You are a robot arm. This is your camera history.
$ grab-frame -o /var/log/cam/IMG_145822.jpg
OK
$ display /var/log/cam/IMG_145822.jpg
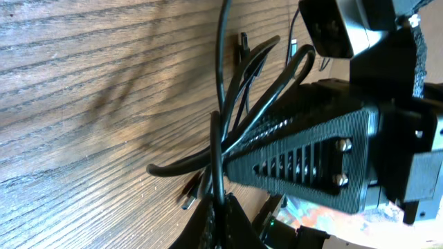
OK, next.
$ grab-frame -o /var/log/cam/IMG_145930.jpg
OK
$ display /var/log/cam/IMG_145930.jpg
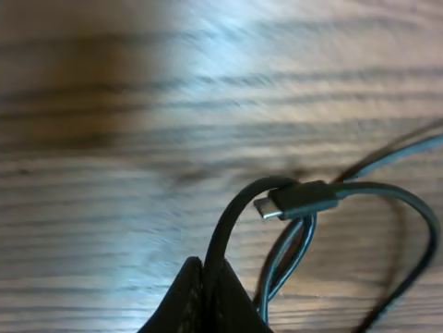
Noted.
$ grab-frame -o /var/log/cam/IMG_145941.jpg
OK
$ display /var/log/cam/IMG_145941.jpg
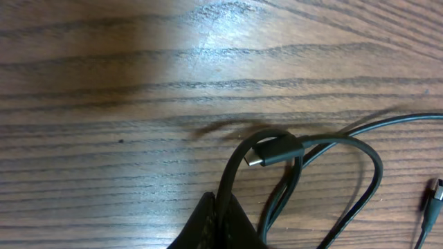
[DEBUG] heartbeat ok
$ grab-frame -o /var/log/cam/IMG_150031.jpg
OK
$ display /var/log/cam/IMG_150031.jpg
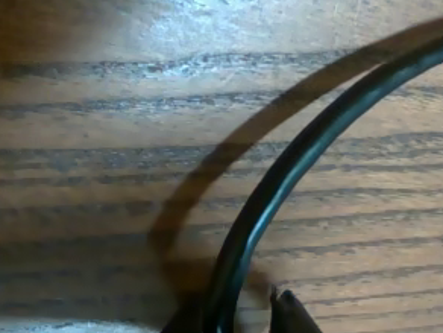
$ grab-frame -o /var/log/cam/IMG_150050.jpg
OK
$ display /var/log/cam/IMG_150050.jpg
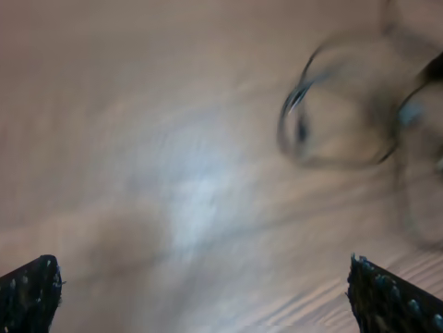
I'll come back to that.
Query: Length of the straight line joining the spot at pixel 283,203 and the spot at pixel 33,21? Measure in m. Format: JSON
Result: {"estimate_m": 0.384}
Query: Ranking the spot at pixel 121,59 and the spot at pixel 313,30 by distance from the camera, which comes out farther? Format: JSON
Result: {"estimate": "spot at pixel 313,30"}
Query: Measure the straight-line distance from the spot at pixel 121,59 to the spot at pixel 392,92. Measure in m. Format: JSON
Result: {"estimate_m": 0.378}
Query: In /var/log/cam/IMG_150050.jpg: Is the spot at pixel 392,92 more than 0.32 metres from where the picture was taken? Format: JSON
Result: {"estimate": true}
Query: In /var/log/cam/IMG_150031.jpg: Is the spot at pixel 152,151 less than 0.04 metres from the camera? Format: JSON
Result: {"estimate": false}
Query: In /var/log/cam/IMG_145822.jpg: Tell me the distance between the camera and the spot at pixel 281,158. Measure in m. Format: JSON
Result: {"estimate_m": 0.127}
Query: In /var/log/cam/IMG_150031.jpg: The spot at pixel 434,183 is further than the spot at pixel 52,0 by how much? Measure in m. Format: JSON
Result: {"estimate_m": 0.034}
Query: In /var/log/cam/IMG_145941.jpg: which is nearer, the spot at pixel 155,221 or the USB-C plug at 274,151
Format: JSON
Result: {"estimate": "USB-C plug at 274,151"}
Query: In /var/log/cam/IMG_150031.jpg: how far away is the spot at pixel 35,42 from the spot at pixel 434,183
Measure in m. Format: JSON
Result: {"estimate_m": 0.081}
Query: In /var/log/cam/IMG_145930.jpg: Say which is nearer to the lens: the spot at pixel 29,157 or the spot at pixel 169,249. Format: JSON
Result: {"estimate": "spot at pixel 29,157"}
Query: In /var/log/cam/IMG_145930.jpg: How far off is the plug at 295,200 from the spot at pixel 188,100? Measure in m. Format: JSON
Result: {"estimate_m": 0.053}
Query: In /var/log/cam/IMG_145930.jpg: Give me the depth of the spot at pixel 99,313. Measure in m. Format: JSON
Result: {"estimate_m": 0.129}
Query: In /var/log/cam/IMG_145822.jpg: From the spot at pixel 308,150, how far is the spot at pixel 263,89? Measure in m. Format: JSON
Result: {"estimate_m": 0.195}
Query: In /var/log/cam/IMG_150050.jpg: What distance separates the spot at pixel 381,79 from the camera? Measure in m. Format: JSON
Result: {"estimate_m": 0.439}
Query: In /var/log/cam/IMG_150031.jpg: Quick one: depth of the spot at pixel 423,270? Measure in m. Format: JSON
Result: {"estimate_m": 0.112}
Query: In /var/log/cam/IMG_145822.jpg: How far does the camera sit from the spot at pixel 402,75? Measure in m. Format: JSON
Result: {"estimate_m": 0.119}
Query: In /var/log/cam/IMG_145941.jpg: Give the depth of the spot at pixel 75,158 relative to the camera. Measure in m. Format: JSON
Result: {"estimate_m": 0.106}
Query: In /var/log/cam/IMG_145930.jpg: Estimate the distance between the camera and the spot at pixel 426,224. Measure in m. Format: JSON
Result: {"estimate_m": 0.161}
